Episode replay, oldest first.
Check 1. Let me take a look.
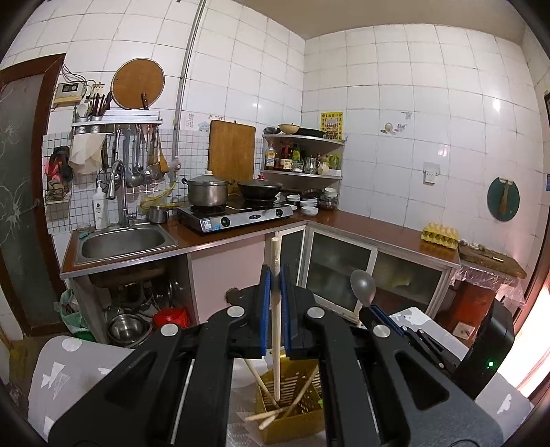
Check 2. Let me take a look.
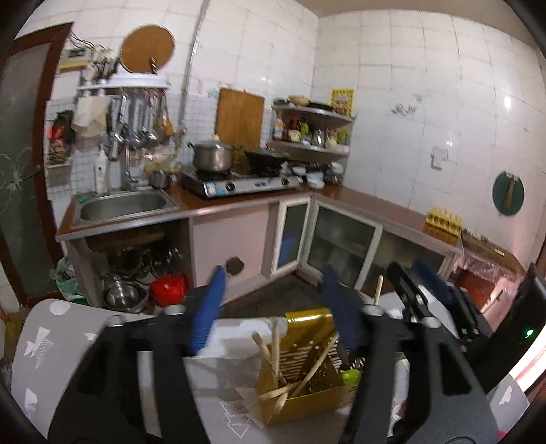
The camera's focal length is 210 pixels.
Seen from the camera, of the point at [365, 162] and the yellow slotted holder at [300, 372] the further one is the point at [365, 162].
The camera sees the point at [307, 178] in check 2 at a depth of 171.3 cm.
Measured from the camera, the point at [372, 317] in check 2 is 7.8 cm away.
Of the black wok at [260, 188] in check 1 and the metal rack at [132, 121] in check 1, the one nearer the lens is the metal rack.
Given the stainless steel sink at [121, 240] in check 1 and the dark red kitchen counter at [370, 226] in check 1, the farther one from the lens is the dark red kitchen counter.
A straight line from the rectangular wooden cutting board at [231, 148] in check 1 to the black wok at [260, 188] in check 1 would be 46.7 cm long.
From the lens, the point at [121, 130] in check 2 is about 83.4 cm away.
